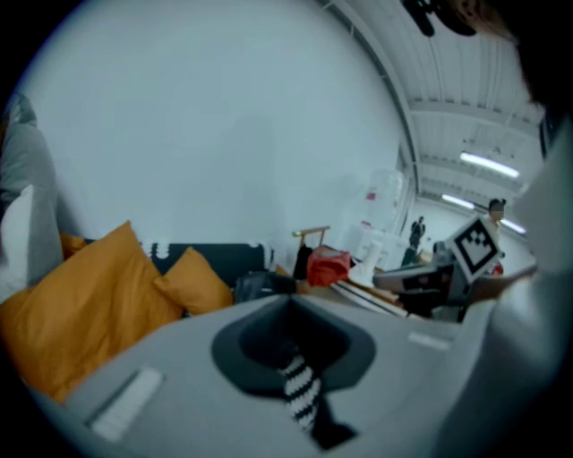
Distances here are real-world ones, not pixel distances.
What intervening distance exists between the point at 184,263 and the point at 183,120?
497mm

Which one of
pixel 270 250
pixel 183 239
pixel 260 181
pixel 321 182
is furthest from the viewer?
pixel 321 182

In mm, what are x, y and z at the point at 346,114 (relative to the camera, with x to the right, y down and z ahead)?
(420, -825, 741)

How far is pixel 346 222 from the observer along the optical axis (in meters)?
1.121

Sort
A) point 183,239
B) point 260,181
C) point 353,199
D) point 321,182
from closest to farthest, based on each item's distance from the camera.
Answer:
point 183,239, point 260,181, point 321,182, point 353,199

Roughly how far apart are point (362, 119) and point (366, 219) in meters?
0.859

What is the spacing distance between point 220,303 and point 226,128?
2.087 feet

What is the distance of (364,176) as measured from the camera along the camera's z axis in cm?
111.2

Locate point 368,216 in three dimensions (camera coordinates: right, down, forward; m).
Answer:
(0.600, -0.092, 0.905)

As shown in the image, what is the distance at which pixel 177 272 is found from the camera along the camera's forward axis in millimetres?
348

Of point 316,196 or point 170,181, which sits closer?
point 170,181

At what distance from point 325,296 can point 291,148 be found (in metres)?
0.818

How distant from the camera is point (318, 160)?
0.731 meters

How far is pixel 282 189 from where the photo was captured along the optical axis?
2.153 ft

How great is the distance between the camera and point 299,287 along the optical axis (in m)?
0.570

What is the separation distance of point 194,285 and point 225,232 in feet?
0.852

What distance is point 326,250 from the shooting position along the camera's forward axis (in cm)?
80.1

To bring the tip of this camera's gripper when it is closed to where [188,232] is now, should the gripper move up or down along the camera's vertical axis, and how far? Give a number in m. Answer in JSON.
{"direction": "up", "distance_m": 0.043}

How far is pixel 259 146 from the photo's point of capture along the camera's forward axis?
1.697ft

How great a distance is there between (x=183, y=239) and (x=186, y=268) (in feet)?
0.479

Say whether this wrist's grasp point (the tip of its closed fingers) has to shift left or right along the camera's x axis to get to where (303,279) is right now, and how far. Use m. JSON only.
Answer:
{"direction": "right", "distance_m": 0.070}

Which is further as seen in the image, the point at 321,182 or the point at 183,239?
the point at 321,182

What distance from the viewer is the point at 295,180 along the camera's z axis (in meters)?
0.683

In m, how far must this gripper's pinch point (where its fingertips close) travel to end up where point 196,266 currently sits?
0.436

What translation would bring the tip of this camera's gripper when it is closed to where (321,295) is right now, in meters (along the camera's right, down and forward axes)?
(0.191, 0.327, 0.605)

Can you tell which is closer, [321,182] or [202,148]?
[202,148]

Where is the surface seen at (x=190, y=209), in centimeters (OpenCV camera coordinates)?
(-36.5, -7.4, 44.3)
